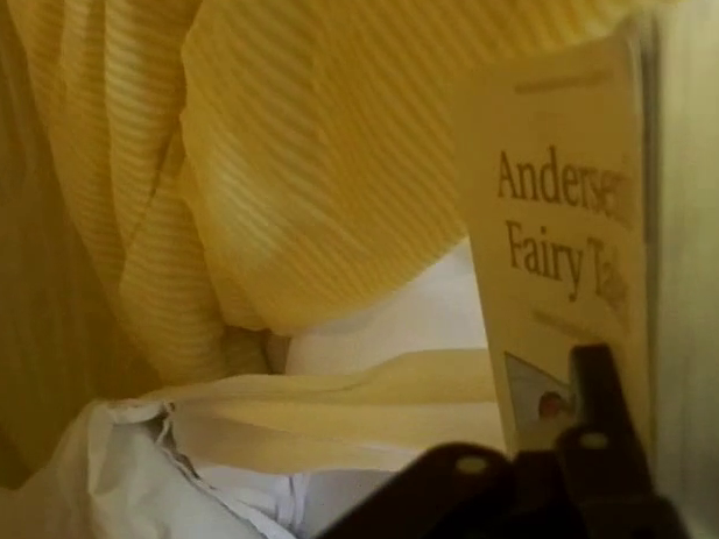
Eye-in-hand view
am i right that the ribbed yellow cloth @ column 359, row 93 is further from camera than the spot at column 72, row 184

no

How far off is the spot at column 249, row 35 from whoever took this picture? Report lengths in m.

about 0.352 meters

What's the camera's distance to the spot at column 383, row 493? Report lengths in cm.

about 11.3 centimeters

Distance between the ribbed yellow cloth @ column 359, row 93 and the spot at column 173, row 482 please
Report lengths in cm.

about 39.5 centimeters

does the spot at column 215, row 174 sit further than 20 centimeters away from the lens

yes

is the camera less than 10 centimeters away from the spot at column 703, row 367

no

